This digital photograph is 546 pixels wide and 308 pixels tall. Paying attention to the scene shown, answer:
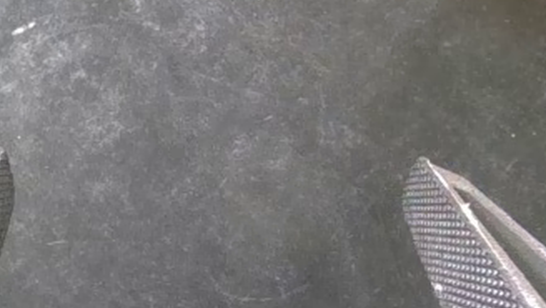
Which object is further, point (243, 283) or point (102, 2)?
point (102, 2)

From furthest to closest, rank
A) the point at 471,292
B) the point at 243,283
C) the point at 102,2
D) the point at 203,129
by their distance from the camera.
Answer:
the point at 102,2, the point at 203,129, the point at 243,283, the point at 471,292

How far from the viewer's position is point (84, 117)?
0.21m

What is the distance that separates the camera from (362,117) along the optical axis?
0.20 meters

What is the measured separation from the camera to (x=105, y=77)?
0.718ft

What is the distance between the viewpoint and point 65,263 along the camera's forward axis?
0.641 ft

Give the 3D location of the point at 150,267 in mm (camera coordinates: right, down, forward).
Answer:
(-45, 41, 192)

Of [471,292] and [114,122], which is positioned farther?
[114,122]

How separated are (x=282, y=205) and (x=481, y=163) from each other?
0.213 feet

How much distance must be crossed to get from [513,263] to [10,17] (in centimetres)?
22.2

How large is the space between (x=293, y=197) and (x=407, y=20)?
75 millimetres

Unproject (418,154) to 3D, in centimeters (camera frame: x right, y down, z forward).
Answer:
(4.7, 0.1, 19.4)

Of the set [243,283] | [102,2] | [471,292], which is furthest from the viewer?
[102,2]

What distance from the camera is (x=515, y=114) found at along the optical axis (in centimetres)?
19.4

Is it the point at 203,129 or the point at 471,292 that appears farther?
the point at 203,129

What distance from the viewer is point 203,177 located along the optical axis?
201 millimetres

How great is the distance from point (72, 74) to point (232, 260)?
10.5 cm

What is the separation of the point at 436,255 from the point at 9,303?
0.508ft

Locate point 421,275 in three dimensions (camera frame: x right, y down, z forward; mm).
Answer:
(46, 39, 181)

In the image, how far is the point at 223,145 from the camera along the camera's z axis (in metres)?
0.20

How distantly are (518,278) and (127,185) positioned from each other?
14.0 cm

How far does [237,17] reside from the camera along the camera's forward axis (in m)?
0.22

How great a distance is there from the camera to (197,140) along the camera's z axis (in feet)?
0.68
